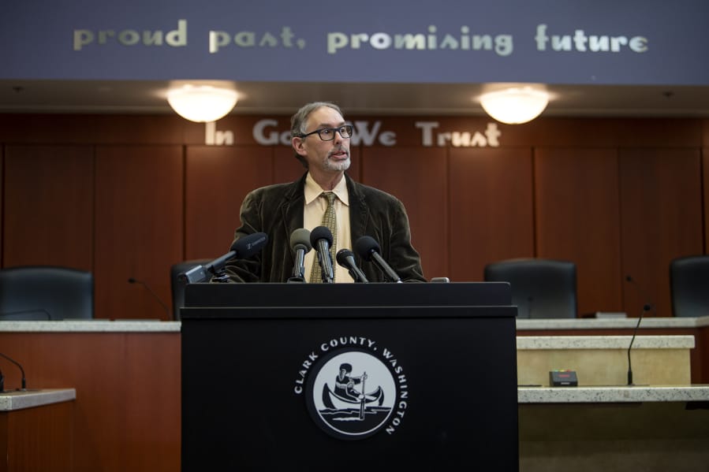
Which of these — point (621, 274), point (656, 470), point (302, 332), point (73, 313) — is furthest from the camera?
point (621, 274)

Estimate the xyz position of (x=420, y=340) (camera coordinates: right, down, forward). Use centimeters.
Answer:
(13, 20, 176)

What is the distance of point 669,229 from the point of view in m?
7.92

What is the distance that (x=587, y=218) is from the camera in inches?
311

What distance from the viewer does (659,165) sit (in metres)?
7.99

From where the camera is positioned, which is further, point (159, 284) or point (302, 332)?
point (159, 284)

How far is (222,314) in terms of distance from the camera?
1.74 meters

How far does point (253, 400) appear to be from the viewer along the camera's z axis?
1.73 m

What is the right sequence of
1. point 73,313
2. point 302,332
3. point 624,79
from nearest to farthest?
point 302,332 < point 73,313 < point 624,79

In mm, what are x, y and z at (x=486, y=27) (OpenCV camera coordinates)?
(926, -1463, 6410)

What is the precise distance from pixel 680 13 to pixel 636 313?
2569 mm

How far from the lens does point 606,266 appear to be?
787 cm

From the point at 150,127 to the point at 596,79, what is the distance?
366 cm

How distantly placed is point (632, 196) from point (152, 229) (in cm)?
413

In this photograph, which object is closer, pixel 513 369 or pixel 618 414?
pixel 513 369

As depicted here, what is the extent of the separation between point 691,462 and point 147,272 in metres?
5.34

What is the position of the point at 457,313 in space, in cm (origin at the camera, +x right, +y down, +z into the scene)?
(20, 15, 177)

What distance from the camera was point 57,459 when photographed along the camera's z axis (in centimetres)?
409

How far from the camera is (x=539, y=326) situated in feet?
16.7

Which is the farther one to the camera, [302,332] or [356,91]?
[356,91]

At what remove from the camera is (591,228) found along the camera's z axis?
7883 mm

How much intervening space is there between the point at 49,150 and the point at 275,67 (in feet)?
8.00

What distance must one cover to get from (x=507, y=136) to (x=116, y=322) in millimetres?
4457
